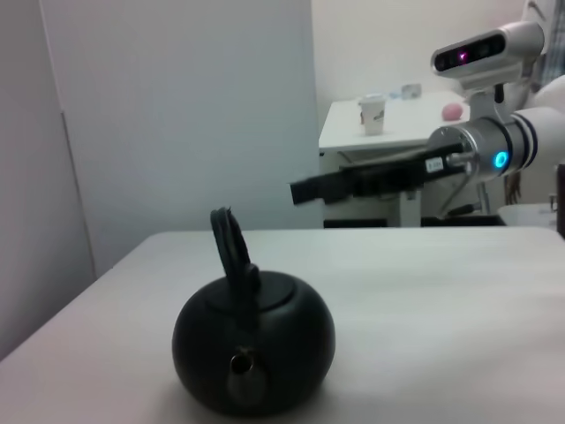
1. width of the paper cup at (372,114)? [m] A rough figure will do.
0.08 m
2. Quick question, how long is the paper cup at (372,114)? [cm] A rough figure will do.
13 cm
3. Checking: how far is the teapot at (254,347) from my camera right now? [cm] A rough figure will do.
39 cm
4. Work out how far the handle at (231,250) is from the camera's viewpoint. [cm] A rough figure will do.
42 cm
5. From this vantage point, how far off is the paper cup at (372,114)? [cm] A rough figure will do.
177 cm
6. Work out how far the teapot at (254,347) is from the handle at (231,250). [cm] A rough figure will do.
8 cm
